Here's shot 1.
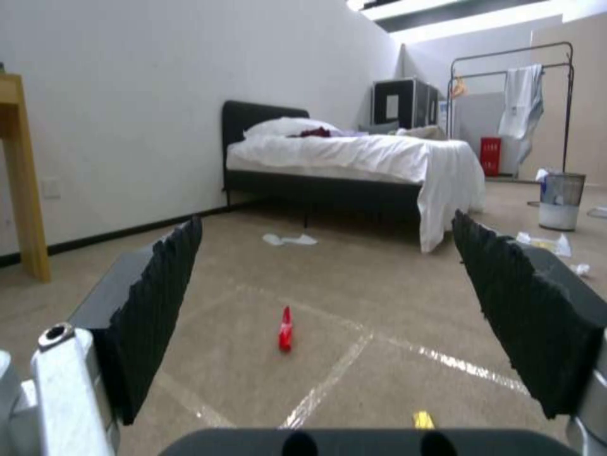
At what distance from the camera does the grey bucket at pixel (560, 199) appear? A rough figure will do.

Approx. 2.3 metres

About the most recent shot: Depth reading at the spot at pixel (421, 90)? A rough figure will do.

Approx. 5.1 metres

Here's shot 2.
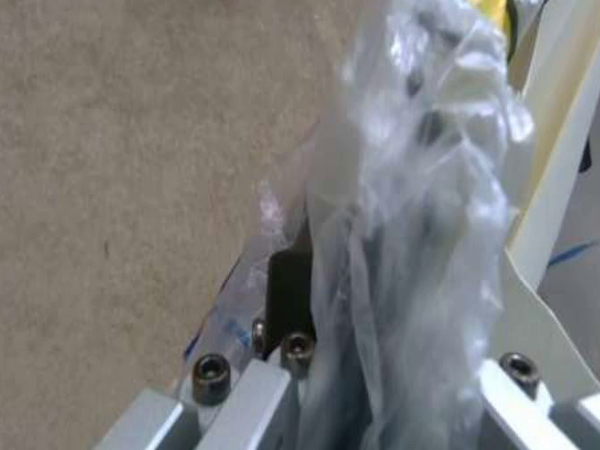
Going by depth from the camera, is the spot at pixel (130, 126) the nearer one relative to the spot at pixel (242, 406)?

Nope

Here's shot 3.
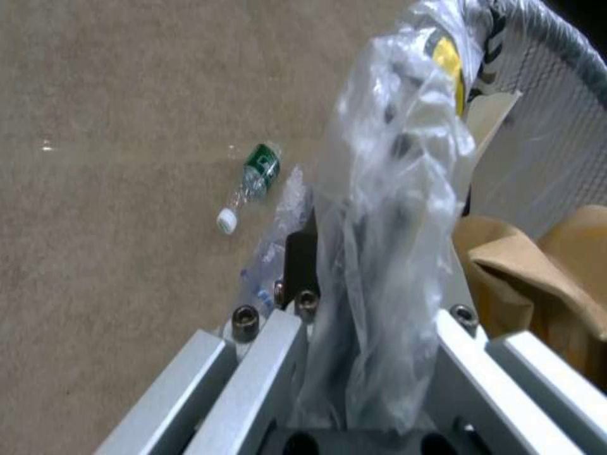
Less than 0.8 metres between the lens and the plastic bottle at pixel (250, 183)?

Yep

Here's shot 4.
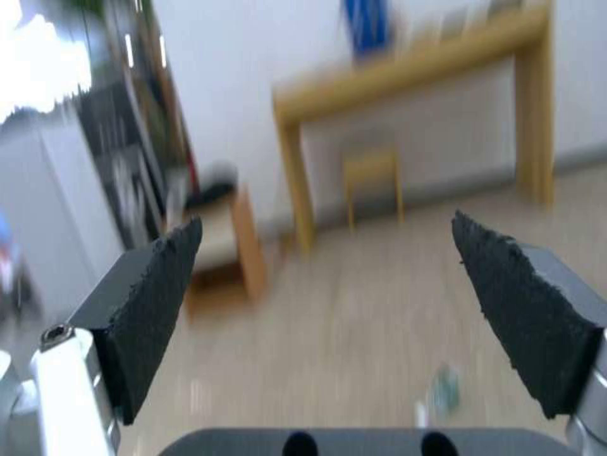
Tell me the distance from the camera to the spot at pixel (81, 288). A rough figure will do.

Approx. 2.0 metres

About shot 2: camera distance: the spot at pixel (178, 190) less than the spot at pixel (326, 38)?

Yep

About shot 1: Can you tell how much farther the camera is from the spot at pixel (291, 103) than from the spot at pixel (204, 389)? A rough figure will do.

Approx. 2.8 metres

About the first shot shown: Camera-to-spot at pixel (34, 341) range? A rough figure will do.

Approx. 1.1 metres

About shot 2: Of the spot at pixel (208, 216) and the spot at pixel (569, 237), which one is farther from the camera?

The spot at pixel (208, 216)

